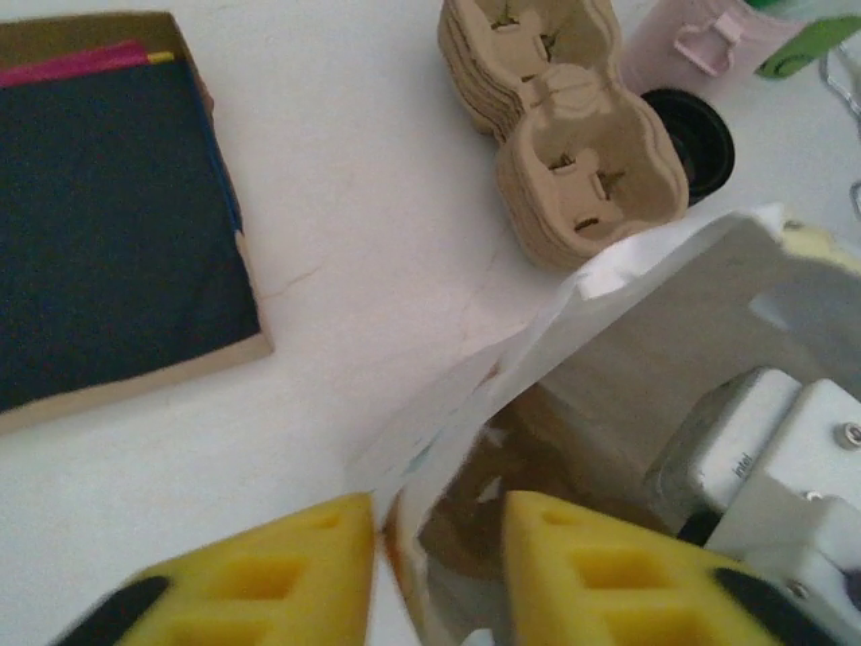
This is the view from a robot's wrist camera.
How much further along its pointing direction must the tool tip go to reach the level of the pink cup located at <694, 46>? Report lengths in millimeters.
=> Around 346 millimeters forward.
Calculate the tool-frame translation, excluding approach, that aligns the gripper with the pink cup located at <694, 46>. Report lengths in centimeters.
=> It's 18.0 centimeters to the right and 8.7 centimeters up in the gripper's frame.
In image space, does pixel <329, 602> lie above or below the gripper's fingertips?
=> In the picture, pixel <329, 602> is below the gripper's fingertips.
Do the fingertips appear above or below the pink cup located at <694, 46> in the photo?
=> The fingertips appear below the pink cup located at <694, 46> in the photo.
